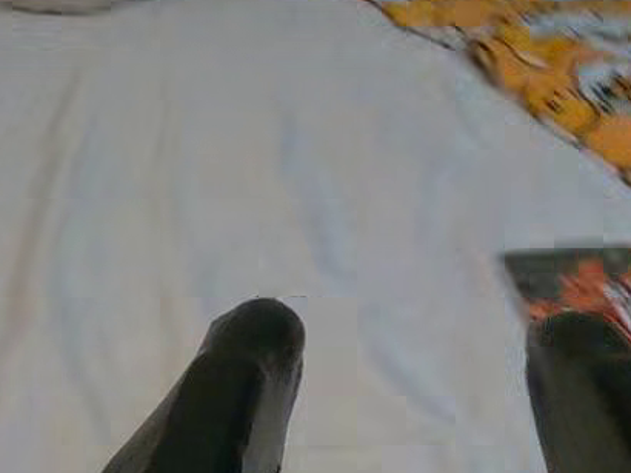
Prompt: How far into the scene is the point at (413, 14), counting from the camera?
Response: 94.8 centimeters

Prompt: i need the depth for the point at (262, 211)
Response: 46.6 centimeters

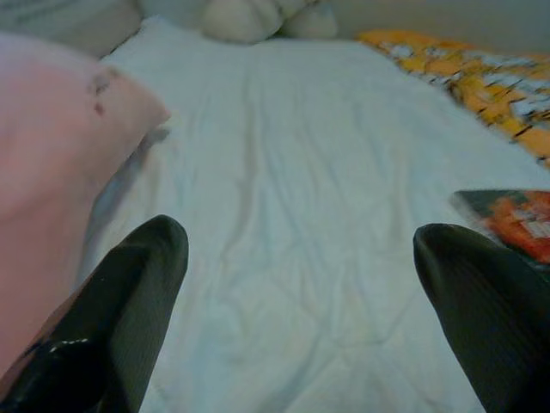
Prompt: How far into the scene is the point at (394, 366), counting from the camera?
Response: 26.1 centimeters

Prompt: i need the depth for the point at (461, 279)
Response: 7.8 centimeters

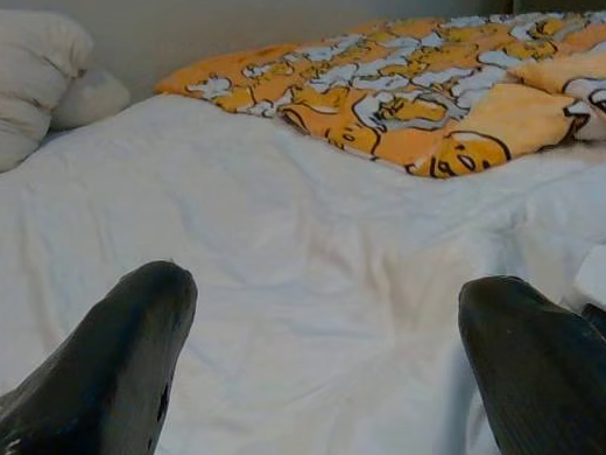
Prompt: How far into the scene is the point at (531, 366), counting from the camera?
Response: 7.4 centimeters

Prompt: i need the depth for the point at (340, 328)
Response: 38.8 centimeters

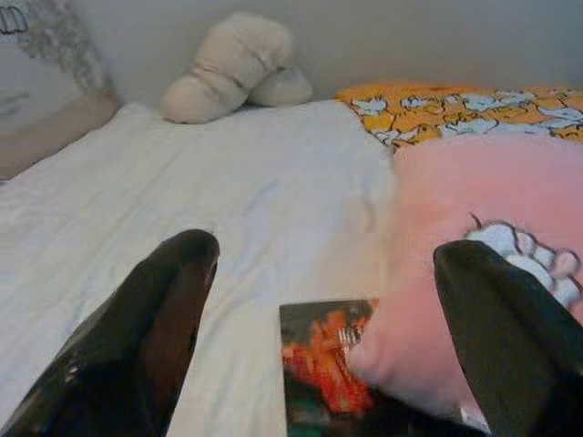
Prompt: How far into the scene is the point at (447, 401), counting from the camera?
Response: 23.0 centimeters

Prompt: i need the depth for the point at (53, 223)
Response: 58.6 centimeters

